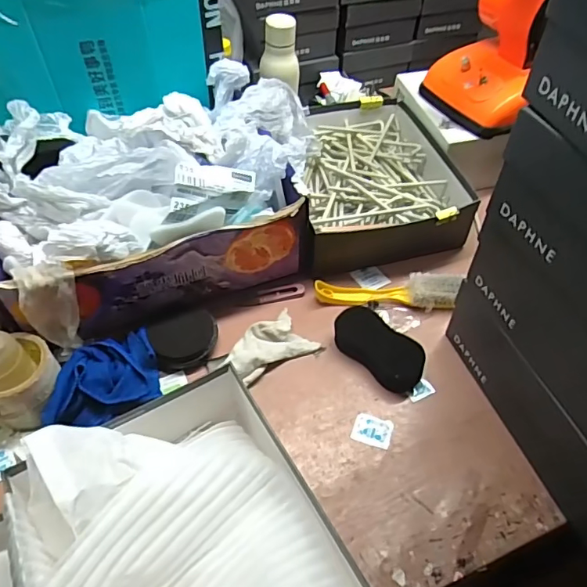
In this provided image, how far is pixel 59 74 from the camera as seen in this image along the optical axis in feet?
2.290

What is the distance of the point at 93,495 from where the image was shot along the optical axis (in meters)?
0.433

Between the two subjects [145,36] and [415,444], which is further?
[145,36]

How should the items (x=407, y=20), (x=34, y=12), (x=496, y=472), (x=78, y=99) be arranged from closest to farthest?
(x=496, y=472), (x=34, y=12), (x=78, y=99), (x=407, y=20)

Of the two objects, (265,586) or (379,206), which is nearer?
(265,586)

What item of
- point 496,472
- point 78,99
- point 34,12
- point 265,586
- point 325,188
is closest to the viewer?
point 265,586

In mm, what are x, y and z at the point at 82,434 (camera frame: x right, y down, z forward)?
(-192, 128, 462)

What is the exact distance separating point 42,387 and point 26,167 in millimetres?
308

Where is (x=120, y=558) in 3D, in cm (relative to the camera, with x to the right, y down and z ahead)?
(-14.5, 22.2, 42.6)

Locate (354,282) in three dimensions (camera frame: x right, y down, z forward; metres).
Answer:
(0.091, -0.017, 0.756)

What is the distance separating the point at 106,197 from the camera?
0.641 metres

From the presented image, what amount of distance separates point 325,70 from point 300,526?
2.786ft

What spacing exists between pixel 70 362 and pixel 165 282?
0.150 metres

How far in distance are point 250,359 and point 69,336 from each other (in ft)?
0.742

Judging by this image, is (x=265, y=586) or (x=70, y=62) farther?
(x=70, y=62)

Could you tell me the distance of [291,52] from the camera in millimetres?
819

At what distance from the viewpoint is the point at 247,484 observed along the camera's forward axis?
496mm

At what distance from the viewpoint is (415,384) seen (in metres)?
0.646

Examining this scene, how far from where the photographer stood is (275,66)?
82.8cm

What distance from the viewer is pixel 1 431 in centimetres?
60.6

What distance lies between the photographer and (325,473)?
57.9 cm

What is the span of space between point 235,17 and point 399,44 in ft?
1.082

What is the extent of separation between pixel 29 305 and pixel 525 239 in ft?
1.736
